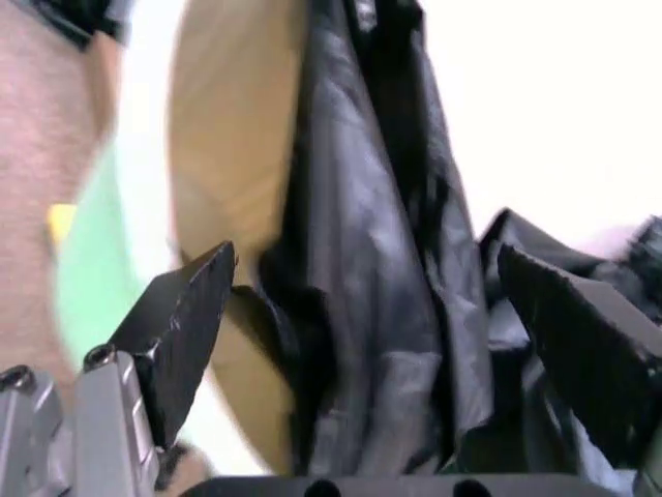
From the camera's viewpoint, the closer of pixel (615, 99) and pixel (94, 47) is pixel (615, 99).
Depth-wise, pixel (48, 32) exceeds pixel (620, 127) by 15.0 cm.
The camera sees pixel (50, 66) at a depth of 53.0 cm.
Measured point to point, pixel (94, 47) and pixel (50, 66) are 7.9 cm apart.
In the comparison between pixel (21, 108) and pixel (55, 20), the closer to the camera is pixel (21, 108).
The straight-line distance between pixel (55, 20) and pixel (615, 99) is 84.2 cm.
